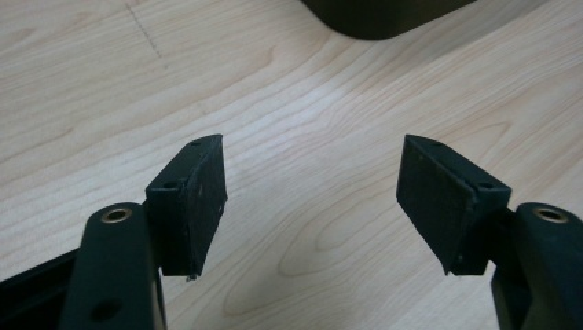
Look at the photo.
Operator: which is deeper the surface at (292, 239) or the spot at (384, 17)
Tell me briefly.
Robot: Farther: the spot at (384, 17)
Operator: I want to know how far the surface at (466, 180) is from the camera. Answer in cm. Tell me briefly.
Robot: 7.6 cm, roughly.
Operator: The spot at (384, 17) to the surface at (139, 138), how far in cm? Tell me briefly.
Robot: Roughly 17.5 cm in a straight line.
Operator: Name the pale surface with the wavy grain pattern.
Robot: A wood-grain tabletop
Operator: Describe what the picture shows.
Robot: A black two-fingered gripper is open above a light wood-grain surface, with part of a dark object with a rounded corner at the top edge.
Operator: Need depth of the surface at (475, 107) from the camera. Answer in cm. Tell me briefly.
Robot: Depth: 19.5 cm.
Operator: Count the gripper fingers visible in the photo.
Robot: Two gripper fingers
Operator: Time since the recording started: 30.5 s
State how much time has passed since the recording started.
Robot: 30.5 seconds have passed since the recording started.
